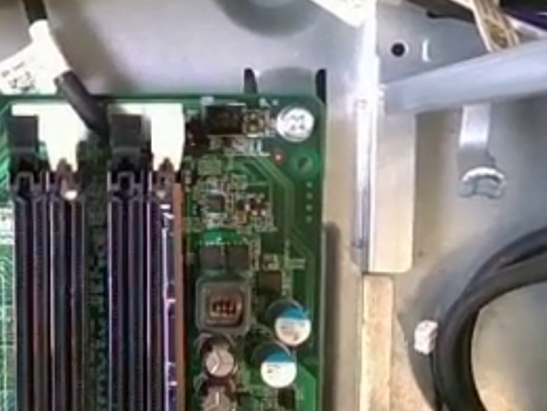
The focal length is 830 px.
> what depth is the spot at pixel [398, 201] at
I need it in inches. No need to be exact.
I'd estimate 8 inches.
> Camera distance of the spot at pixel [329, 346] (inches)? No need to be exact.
That's 8 inches.
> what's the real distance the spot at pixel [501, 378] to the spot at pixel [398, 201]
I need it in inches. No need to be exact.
It's about 2 inches.
